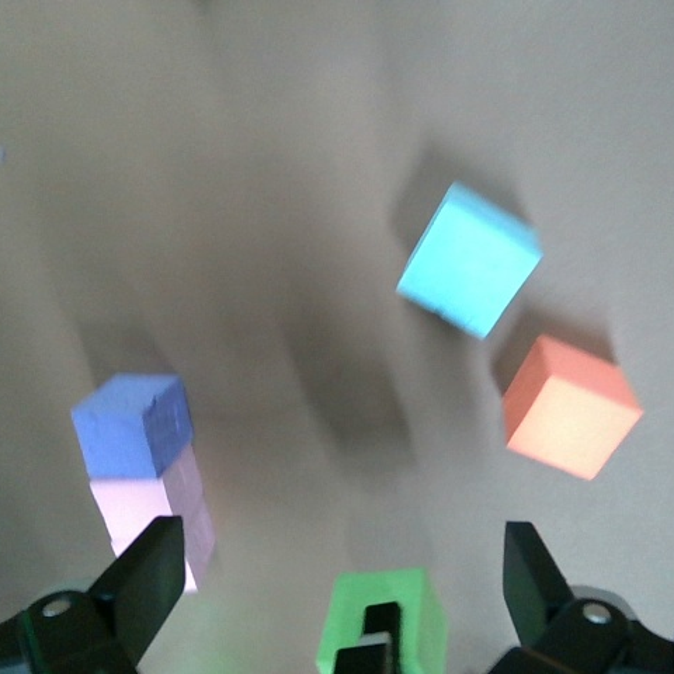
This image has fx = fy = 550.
Hauling the green block at pixel (407,586) over to the orange-red block at pixel (573,407), which side of the green block at pixel (407,586) is the trailing side, left or right? Answer: Left
Which side of the orange-red block at pixel (573,407), left or right in the camera view, faces away from the green block at pixel (407,586)? Answer: Right
